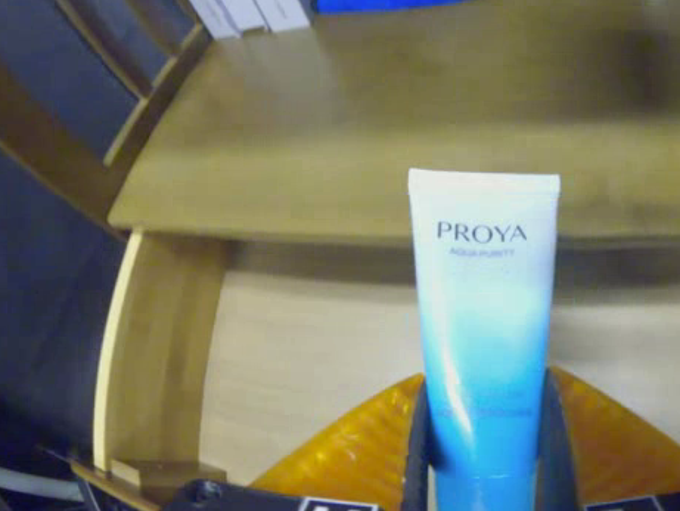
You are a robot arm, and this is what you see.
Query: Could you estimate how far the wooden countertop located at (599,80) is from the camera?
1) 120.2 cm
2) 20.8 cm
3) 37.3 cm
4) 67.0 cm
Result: 2
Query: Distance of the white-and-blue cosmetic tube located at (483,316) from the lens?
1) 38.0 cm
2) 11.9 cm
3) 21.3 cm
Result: 2
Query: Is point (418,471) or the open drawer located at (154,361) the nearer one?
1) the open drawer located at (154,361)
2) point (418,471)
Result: 2
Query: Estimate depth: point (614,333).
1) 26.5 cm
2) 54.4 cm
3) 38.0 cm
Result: 1
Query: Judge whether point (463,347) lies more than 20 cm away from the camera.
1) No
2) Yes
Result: 1
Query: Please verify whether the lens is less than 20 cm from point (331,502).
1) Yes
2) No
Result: 1
